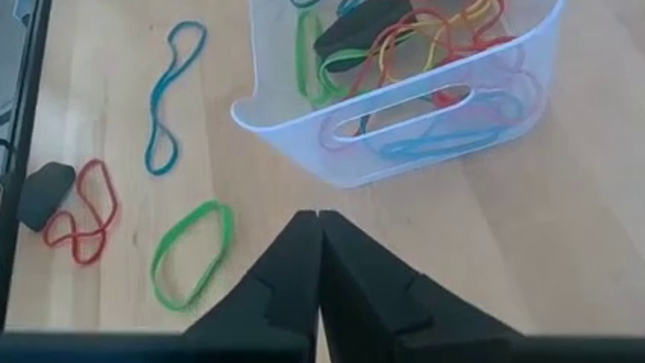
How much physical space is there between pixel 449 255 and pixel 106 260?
0.218 metres

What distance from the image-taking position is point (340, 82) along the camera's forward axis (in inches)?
11.71

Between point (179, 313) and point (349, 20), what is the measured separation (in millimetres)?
197

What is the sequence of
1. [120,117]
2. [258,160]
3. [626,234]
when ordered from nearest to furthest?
[626,234] → [258,160] → [120,117]

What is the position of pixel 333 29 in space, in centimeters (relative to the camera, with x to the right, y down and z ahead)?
(0.6, -9.1, 29.4)

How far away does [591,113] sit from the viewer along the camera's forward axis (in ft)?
0.783

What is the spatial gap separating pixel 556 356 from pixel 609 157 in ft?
0.723

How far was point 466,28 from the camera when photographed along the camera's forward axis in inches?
11.00

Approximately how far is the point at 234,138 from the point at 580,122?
7.56 inches

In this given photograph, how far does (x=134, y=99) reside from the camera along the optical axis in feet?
1.236

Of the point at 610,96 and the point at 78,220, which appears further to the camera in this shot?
the point at 78,220

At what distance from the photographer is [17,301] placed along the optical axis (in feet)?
1.091

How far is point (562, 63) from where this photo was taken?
0.254m

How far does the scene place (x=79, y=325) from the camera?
0.301 m

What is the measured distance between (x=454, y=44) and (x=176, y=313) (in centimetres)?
21.7

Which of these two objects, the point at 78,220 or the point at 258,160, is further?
the point at 78,220

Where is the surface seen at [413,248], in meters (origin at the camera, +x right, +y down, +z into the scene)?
(0.042, 0.032, 0.243)

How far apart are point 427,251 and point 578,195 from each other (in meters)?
0.068

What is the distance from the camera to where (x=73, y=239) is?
1.099 ft

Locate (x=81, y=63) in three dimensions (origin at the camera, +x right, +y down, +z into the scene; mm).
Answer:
(-226, -111, 433)

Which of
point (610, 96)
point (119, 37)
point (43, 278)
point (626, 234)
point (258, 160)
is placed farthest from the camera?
point (119, 37)

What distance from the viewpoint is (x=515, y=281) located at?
22.0 centimetres

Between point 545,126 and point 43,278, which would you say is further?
point 43,278
